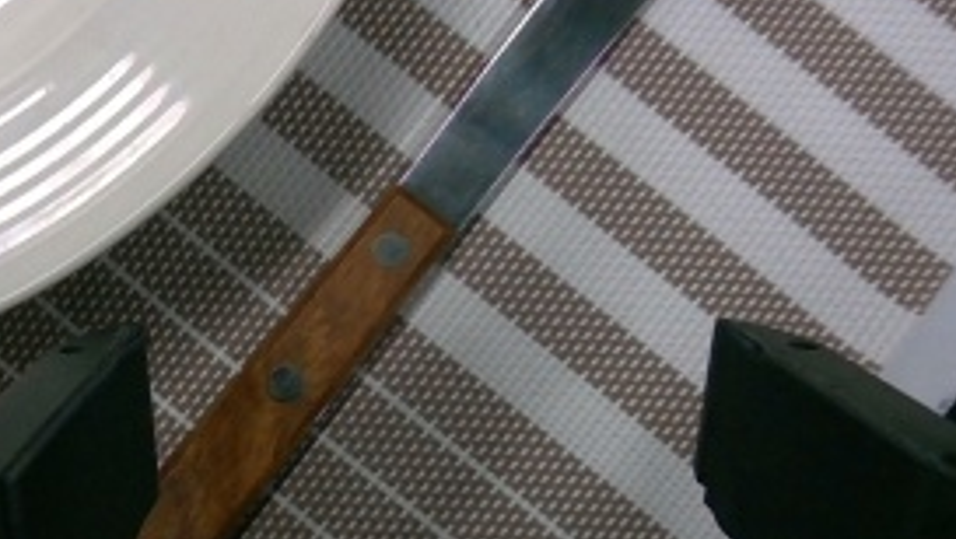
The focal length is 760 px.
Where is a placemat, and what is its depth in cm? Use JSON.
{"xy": [768, 180], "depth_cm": 13.6}
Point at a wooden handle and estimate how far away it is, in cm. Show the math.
Pixel: (229, 460)
Edge pixels: (201, 421), (275, 475)
Size in pixels = √((275 − 201)² + (475 − 421)²) = 92 px
Actual size ≈ 1.6 cm
Distance from the camera = focal length × actual size / size in pixels = 760 × 1.6 / 92 = 13.2 cm
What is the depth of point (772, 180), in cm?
13.6
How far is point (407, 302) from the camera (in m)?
0.134
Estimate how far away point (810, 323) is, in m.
0.135
